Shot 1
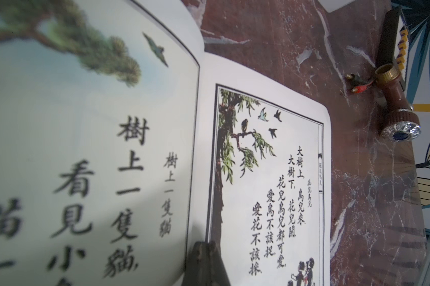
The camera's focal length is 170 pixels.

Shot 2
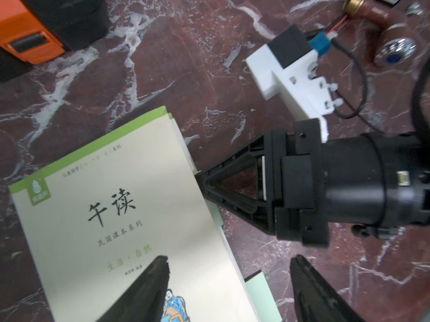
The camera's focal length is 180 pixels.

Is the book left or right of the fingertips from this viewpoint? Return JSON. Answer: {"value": "left"}
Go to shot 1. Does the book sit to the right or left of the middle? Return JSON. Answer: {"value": "left"}
